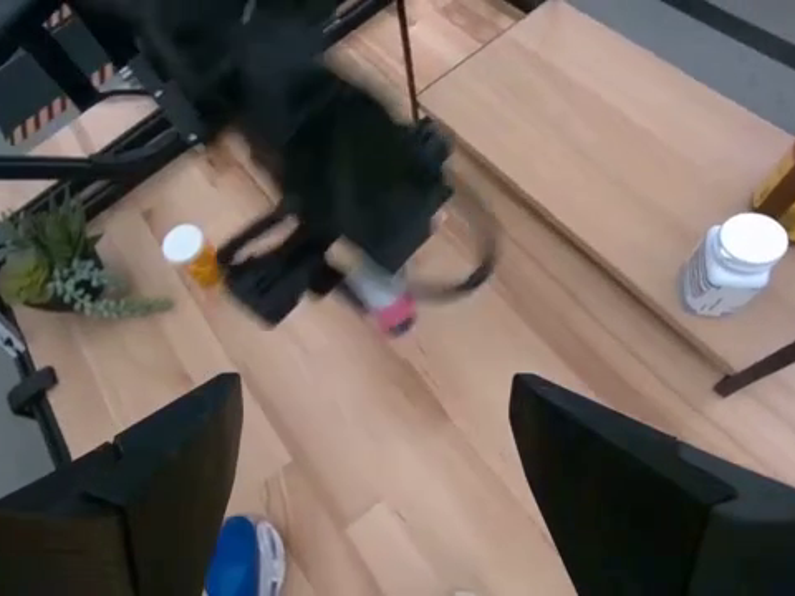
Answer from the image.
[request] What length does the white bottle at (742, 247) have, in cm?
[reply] 8.6
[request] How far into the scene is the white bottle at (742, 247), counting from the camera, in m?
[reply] 0.358
